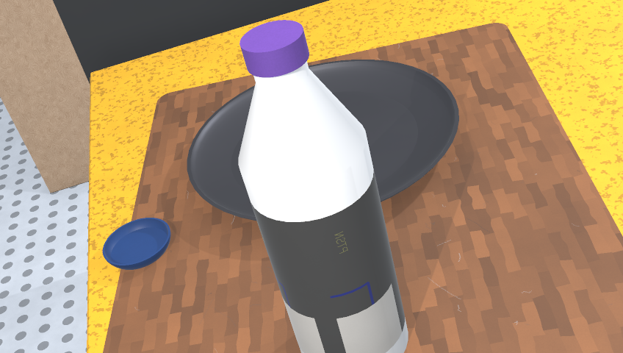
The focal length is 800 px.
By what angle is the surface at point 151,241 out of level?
0°

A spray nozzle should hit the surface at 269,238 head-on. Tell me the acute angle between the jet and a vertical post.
89°

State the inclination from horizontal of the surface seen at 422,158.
18°

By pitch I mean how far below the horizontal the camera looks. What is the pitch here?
36°

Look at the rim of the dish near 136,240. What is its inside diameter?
5 centimetres

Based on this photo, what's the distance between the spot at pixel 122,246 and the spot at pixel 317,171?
28 centimetres

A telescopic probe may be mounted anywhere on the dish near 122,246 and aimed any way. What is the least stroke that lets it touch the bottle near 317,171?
14 centimetres

